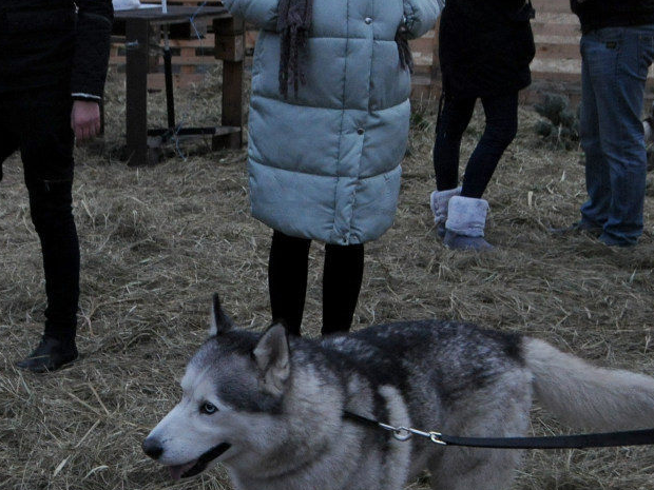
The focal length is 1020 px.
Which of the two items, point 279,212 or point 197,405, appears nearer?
point 197,405

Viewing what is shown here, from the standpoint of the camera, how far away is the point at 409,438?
2442 millimetres

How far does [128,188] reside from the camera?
7.09 meters

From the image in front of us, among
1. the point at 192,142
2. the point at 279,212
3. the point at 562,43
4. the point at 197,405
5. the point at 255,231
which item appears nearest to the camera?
the point at 197,405

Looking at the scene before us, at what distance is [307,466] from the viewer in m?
2.29

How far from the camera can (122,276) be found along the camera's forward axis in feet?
17.0

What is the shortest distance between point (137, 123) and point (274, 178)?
437 centimetres

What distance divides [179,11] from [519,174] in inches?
124

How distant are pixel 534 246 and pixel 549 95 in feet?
12.0

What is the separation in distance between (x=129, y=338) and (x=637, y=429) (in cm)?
233

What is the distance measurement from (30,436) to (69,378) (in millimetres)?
488

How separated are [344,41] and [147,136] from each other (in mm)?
4830

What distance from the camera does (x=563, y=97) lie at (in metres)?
9.34

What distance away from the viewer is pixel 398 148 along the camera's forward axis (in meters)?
3.73

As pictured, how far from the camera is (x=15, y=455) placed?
133 inches

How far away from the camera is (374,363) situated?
2.56 meters

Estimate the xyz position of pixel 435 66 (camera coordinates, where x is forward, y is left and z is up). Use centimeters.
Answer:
(1002, -104, 172)

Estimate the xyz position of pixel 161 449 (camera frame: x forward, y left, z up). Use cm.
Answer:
(214, 35, -44)

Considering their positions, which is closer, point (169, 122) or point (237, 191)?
point (237, 191)

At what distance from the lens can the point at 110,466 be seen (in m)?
3.29

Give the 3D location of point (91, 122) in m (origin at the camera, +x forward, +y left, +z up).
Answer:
(3.77, 0.88, 0.46)

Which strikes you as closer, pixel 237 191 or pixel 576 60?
pixel 237 191

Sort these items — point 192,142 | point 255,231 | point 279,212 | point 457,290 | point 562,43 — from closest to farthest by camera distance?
1. point 279,212
2. point 457,290
3. point 255,231
4. point 192,142
5. point 562,43
